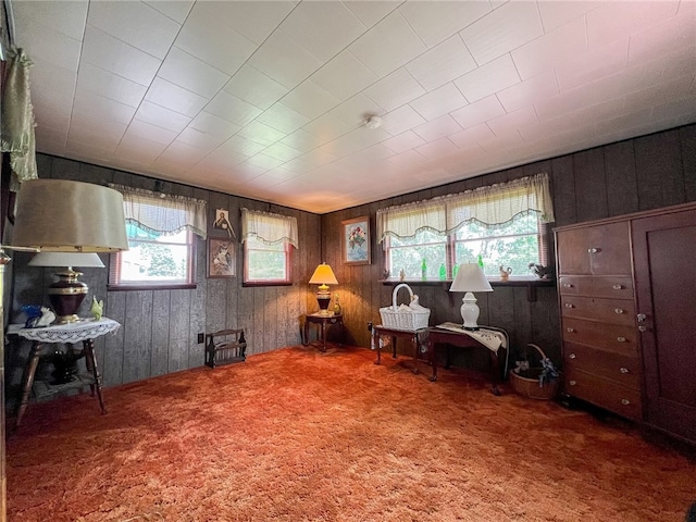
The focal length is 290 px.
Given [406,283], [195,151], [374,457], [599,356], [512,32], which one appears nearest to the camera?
[512,32]

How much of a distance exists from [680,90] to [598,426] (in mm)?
2281

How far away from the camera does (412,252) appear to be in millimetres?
3947

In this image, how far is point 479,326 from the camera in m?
3.19

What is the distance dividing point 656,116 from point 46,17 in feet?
12.1

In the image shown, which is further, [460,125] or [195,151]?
[195,151]

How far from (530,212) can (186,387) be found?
12.6ft

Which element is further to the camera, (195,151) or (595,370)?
(195,151)

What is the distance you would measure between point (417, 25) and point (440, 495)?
2.26m

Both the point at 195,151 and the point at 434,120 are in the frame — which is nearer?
the point at 434,120

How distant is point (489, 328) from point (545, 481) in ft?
5.46

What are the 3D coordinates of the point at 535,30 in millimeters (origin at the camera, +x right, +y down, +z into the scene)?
(894, -1096, 1390)

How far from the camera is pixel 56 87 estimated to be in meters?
1.73

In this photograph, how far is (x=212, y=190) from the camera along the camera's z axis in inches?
148

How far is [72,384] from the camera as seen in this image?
7.54 ft

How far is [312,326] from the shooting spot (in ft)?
15.6

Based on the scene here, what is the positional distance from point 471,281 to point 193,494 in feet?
8.63

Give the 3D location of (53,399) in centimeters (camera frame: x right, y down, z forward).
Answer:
(-260, 123, 258)

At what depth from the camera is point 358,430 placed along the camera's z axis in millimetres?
2035

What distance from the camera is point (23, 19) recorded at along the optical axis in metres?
1.29

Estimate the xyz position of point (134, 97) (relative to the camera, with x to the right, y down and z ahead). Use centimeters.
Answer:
(-135, -103, 184)

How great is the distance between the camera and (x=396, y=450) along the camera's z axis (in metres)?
1.80

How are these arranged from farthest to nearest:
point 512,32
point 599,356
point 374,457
point 599,356 > point 374,457 > point 512,32
